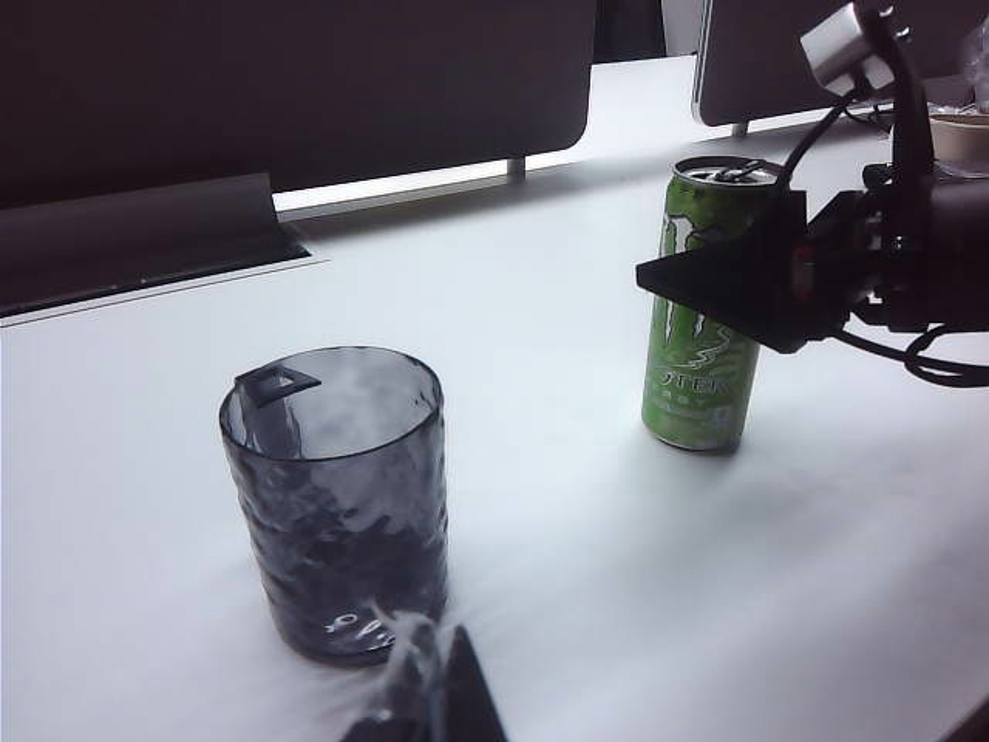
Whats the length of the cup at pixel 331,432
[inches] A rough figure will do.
5 inches

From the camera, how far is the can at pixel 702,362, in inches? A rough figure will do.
14 inches

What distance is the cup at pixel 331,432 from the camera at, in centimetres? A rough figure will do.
29 centimetres

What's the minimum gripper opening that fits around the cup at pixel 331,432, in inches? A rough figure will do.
3 inches

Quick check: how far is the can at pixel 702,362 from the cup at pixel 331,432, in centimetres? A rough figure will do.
18 centimetres

